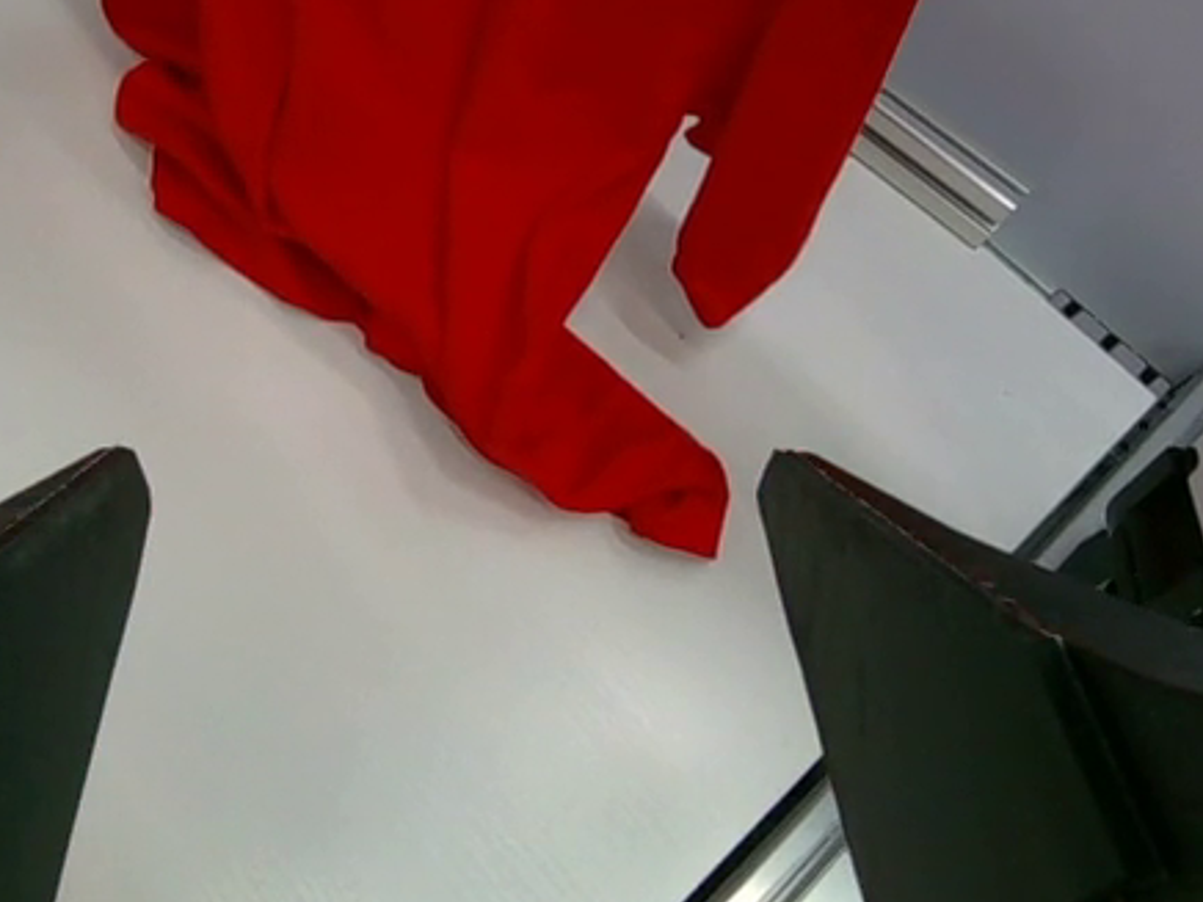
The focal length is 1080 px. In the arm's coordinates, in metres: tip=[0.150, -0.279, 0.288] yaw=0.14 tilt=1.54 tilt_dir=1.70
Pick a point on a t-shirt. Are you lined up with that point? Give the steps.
T-shirt: pixel (440, 31)
Spot straight below the gripper: (258, 898)
Gap right in the image: about 0.026 m
Gap up in the image: about 0.320 m
Image right, in the arm's axes = (cos(yaw), sin(yaw)) = (cos(0.14), sin(0.14)) = (0.990, 0.140)
Image up, in the arm's axes = (-sin(yaw), cos(yaw)) = (-0.140, 0.990)
Move = gap right * image right + gap up * image up = 0.026 * (0.990, 0.140) + 0.320 * (-0.140, 0.990) = (-0.019, 0.320) m
Goal = tip + move = (0.150, -0.279) + (-0.019, 0.320) = (0.131, 0.041) m
Length of the move = sqrt((-0.019)^2 + 0.320^2) = 0.321 m
Lined up (within 0.02 m)? 0.321 >= 0.02, so no
